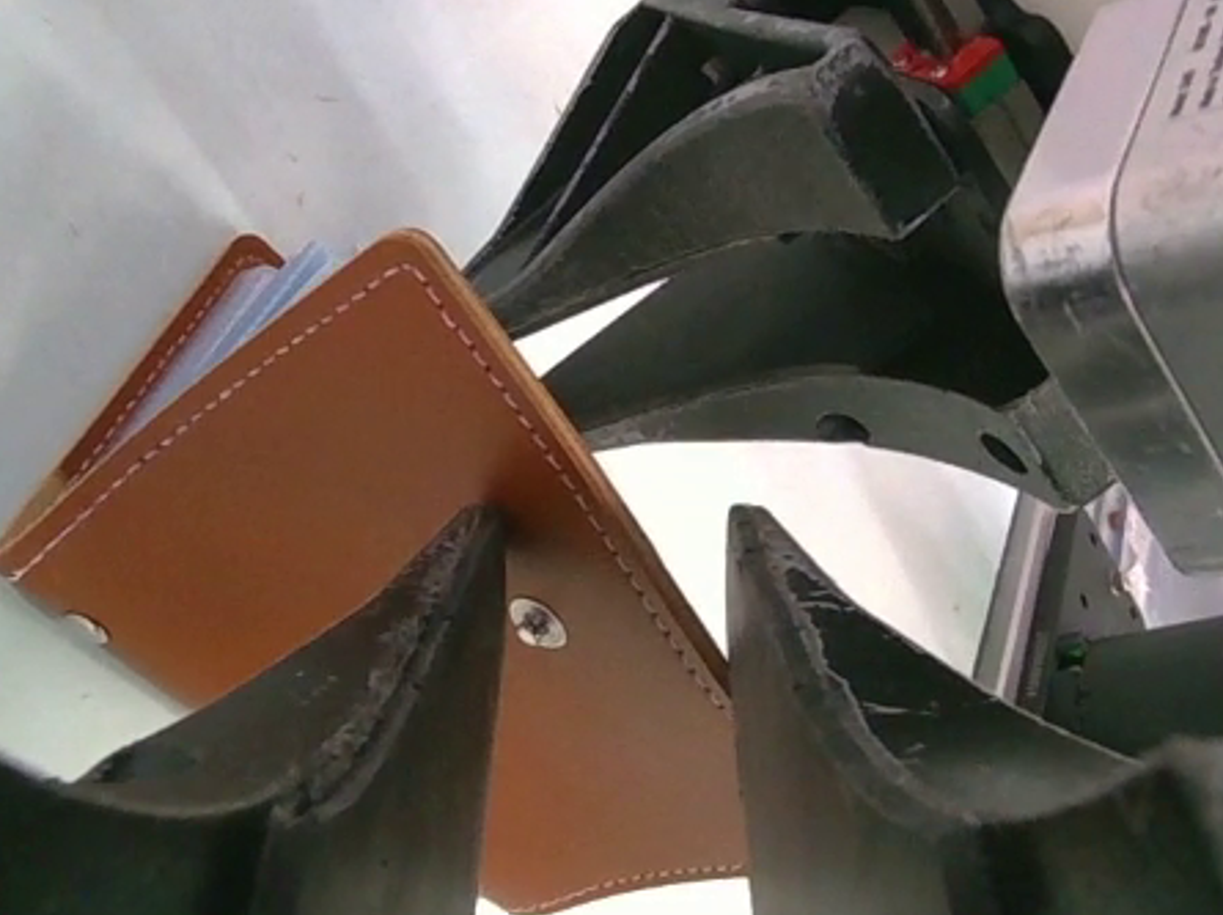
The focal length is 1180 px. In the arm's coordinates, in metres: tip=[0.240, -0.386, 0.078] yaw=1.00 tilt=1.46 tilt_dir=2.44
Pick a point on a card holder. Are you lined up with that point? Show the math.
Card holder: at (218, 528)
Going straight down, the gripper lands at: (612, 529)
Offset right in the picture ≈ -0.032 m
Offset up in the picture ≈ 0.001 m
Picture right, in the arm's axes = (cos(yaw), sin(yaw)) = (cos(1.00), sin(1.00)) = (0.540, 0.841)
Picture up, in the arm's axes = (-sin(yaw), cos(yaw)) = (-0.841, 0.540)
Move = offset right × picture right + offset up × picture up = -0.032 × (0.540, 0.841) + 0.001 × (-0.841, 0.540) = (-0.018, -0.026) m
Target = tip + move = (0.240, -0.386) + (-0.018, -0.026) = (0.222, -0.412) m
Length of the move = √((-0.018)² + (-0.026)²) = 0.032 m
Lined up (within 0.02 m)? 0.032 ≥ 0.02, so no
